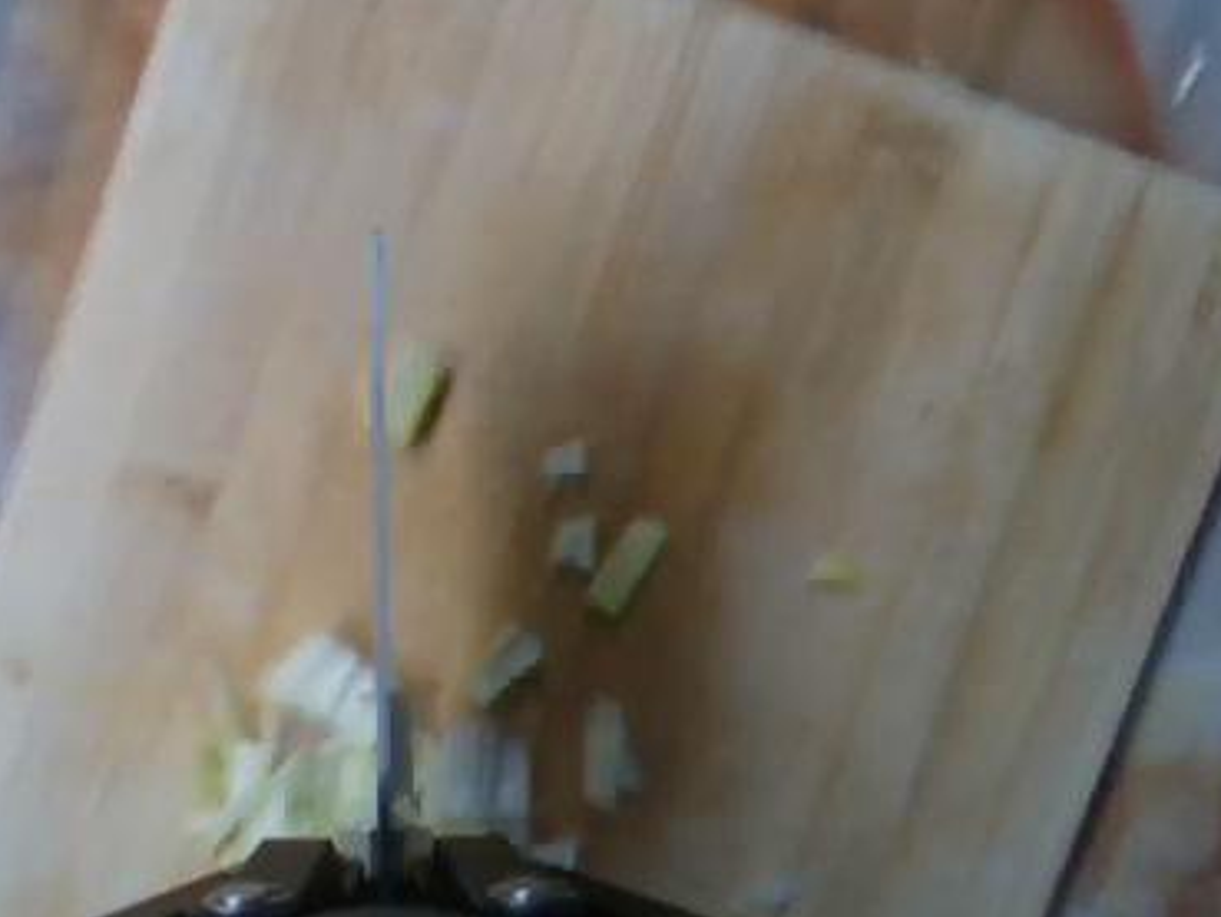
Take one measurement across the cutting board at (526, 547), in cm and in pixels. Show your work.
Physical span: about 23.5 cm
Opposite edges: (45, 387), (1109, 742)
Span in the image = sqrt((1109 - 45)^2 + (742 - 387)^2) = 1122 px
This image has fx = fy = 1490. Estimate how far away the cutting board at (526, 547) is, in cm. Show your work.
Distance = focal length * physical span / span in the image = 1490 * 23.5 / 1122 = 31.2 cm
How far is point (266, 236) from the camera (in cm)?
29.6
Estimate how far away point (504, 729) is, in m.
0.310
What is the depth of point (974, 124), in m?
0.305
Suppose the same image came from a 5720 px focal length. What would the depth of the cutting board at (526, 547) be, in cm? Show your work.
Distance = focal length * physical span / span in the image = 5720 * 23.5 / 1122 = 119.8 cm
